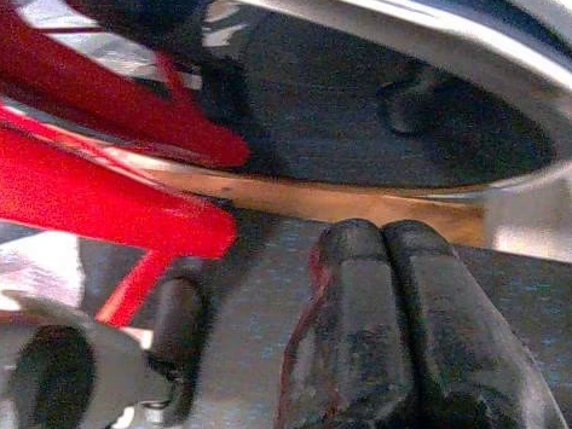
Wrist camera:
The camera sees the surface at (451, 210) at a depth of 69.7 cm.
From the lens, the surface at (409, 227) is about 8.7 cm away.
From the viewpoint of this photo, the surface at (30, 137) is 37.2 cm away.
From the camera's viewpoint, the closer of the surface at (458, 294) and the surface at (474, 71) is the surface at (458, 294).
